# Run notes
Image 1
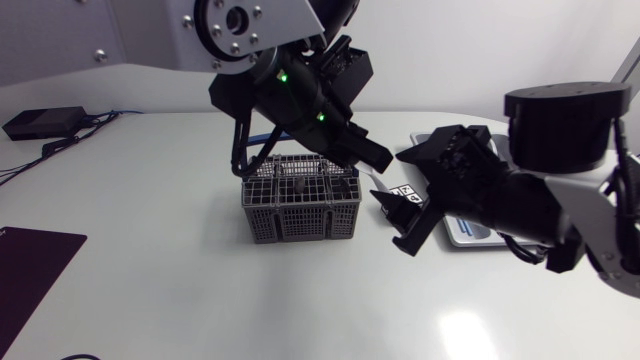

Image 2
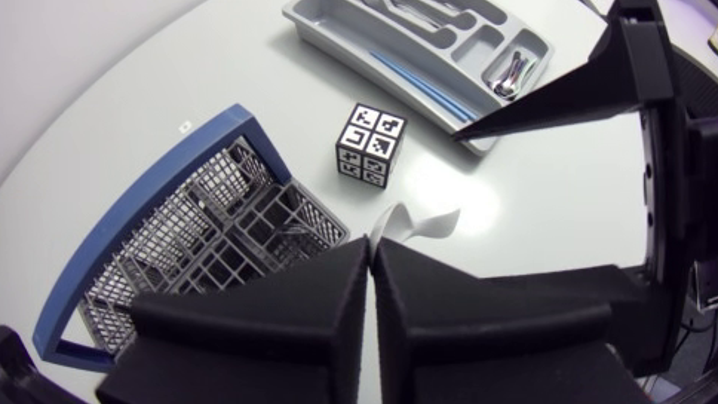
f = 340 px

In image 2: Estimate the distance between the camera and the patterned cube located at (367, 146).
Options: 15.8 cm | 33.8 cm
33.8 cm

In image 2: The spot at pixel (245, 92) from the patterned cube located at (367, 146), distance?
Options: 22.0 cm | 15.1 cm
22.0 cm

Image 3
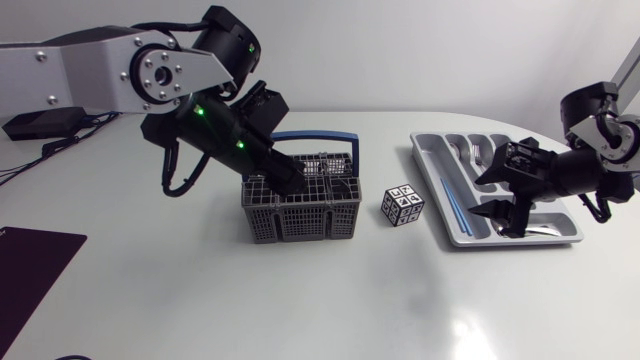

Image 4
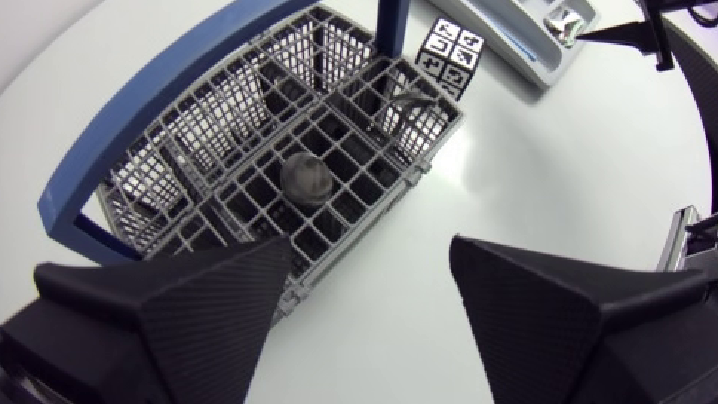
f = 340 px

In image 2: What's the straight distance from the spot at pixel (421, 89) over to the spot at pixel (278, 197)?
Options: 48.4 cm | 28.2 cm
28.2 cm

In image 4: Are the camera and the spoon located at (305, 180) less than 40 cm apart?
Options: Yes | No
Yes

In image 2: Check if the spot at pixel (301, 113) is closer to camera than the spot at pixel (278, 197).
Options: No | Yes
No

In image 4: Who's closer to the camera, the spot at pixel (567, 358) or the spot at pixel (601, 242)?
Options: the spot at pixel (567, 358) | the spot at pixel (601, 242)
the spot at pixel (567, 358)

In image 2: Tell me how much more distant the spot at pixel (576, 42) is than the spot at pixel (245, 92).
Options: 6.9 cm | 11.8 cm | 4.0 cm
6.9 cm

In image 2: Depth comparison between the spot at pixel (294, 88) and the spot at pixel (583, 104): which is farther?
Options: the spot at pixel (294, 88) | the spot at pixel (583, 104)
the spot at pixel (294, 88)

